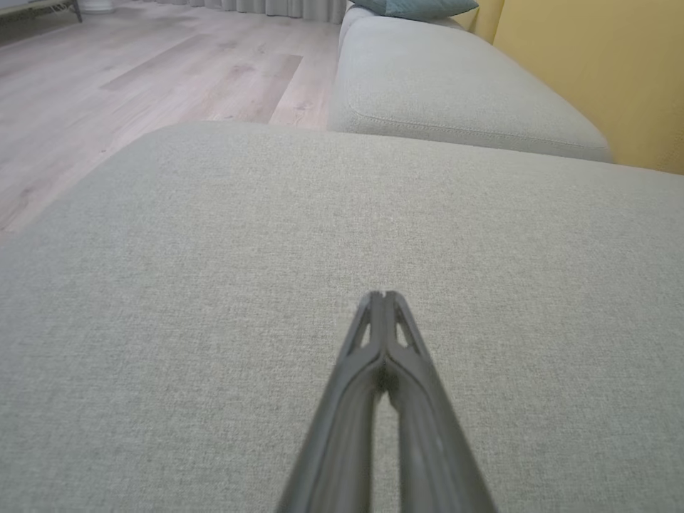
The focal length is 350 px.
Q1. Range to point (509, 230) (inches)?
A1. 11.5 in

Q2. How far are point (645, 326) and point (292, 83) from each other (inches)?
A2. 73.8 in

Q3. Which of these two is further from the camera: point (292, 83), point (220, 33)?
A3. Point (220, 33)

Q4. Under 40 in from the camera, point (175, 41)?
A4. Nope

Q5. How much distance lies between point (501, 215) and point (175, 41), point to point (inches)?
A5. 100.7 in

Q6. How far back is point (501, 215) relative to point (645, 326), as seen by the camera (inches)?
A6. 3.5 in

